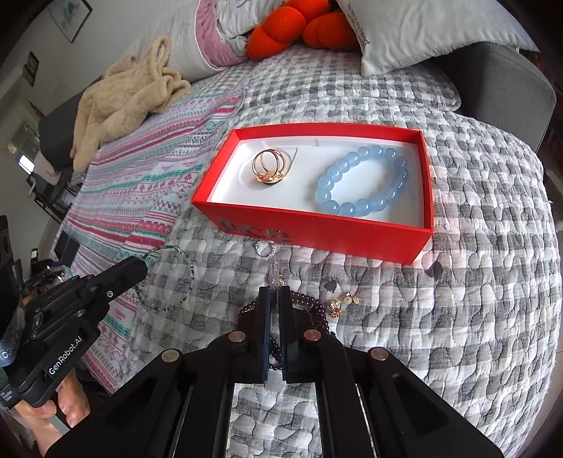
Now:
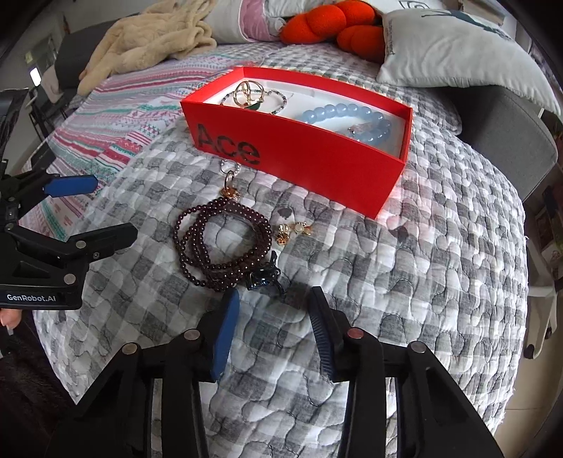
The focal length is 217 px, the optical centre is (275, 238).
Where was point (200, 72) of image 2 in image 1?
[187, 122]
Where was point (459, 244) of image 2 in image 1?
[490, 254]
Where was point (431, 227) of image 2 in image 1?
[462, 250]
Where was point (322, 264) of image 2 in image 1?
[374, 325]
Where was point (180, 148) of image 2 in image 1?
[208, 235]
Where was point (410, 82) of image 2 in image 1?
[395, 66]
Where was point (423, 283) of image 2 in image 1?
[461, 311]
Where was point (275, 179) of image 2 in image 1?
[311, 250]
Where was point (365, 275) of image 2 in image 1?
[410, 323]
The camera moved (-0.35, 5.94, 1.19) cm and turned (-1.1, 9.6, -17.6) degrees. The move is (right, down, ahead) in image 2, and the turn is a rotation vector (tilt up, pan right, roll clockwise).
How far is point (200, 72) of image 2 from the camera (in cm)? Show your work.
In image 1: (187, 122)
Lens distortion: too large to triangulate
Estimated depth ≈ 42.6 cm
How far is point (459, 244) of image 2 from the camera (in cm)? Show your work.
In image 1: (490, 254)
Lens distortion: too large to triangulate
Estimated depth ≈ 13.4 cm
